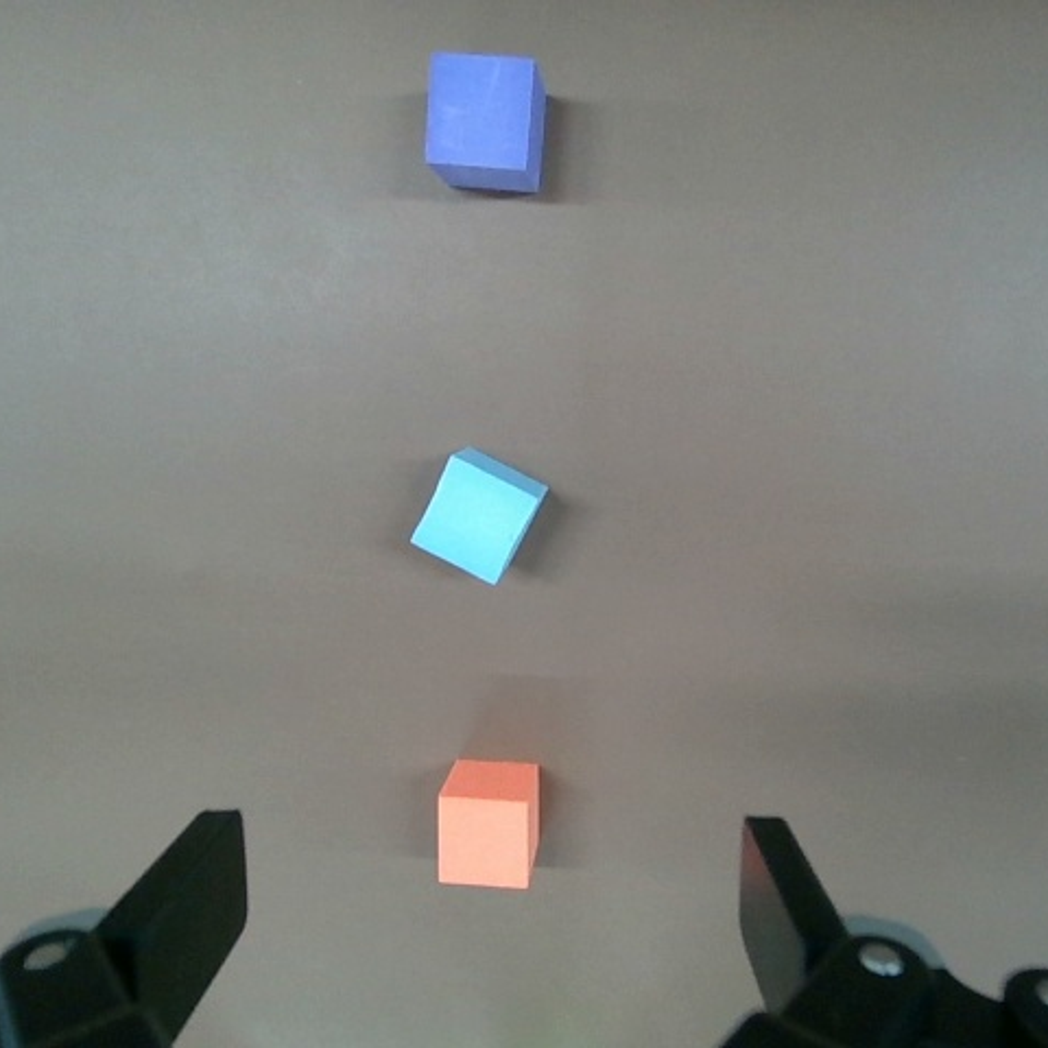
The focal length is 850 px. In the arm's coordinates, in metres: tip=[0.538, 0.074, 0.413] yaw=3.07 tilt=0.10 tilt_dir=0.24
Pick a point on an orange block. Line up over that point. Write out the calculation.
Orange block: pixel (487, 808)
Going straight down, the gripper lands at: (596, 524)
Offset right in the image ≈ -0.069 m
Offset up in the image ≈ -0.179 m
Image right, in the arm's axes = (cos(yaw), sin(yaw)) = (cos(3.07), sin(3.07)) = (-0.997, 0.072)
Image up, in the arm's axes = (-sin(yaw), cos(yaw)) = (-0.072, -0.997)
Move = offset right × image right + offset up × image up = -0.069 × (-0.997, 0.072) + (-0.179) × (-0.072, -0.997) = (0.082, 0.173) m
Goal = tip + move = (0.538, 0.074) + (0.082, 0.173) = (0.620, 0.247) m
Distance to move = √(0.082² + 0.173²) = 0.191 m
Lined up to begin with (within 0.02 m)? 0.191 ≥ 0.02, so no
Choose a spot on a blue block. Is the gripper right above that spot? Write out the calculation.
Blue block: pixel (487, 99)
Going straight down, the gripper lands at: (596, 524)
Offset right in the image ≈ -0.056 m
Offset up in the image ≈ 0.253 m
Image right, in the arm's axes = (cos(yaw), sin(yaw)) = (cos(3.07), sin(3.07)) = (-0.997, 0.072)
Image up, in the arm's axes = (-sin(yaw), cos(yaw)) = (-0.072, -0.997)
Move = offset right × image right + offset up × image up = -0.056 × (-0.997, 0.072) + 0.253 × (-0.072, -0.997) = (0.038, -0.256) m
Goal = tip + move = (0.538, 0.074) + (0.038, -0.256) = (0.576, -0.182) m
Distance to move = √(0.038² + (-0.256)²) = 0.259 m
Lined up (within 0.02 m)? 0.259 ≥ 0.02, so no
